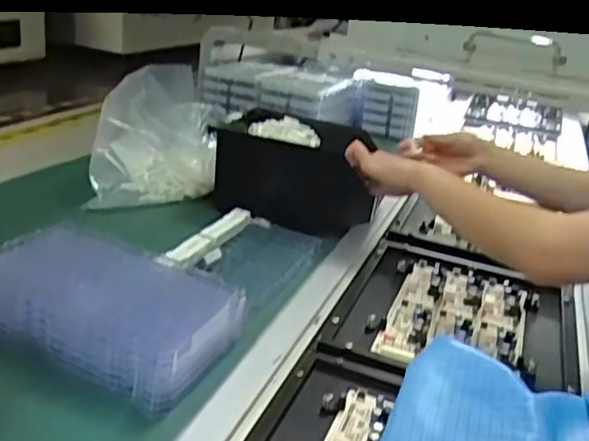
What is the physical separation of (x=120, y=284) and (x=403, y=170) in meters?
0.361

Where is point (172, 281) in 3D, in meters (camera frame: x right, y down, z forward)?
(-0.109, 0.055, 0.562)

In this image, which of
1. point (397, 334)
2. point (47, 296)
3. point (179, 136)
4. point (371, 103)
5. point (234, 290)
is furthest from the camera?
point (371, 103)

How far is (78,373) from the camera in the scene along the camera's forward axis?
49.2 cm

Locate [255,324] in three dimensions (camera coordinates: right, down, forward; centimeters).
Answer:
(-4.1, 10.8, 64.9)

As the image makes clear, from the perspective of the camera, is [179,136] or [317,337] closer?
[317,337]

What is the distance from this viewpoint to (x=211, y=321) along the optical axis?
0.529 m

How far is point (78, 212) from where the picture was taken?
2.575 feet

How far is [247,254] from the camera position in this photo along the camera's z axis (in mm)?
718

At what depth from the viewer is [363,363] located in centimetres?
55.9

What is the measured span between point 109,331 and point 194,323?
0.068 meters

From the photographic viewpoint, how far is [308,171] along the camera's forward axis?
2.634 ft

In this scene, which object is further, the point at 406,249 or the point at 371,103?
the point at 371,103

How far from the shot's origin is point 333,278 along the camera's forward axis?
75.8 cm

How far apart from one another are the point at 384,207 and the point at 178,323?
0.442 metres

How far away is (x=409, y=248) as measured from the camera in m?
0.798

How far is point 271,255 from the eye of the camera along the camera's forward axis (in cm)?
72.9

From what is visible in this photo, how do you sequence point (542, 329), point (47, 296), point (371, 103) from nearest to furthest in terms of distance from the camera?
point (47, 296) < point (542, 329) < point (371, 103)

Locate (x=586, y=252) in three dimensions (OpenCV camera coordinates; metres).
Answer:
(0.254, 0.028, 0.545)

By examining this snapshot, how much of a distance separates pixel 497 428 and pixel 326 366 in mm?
278

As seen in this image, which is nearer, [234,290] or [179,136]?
[234,290]

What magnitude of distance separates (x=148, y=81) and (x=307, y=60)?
1.803ft

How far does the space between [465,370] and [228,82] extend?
3.028 feet
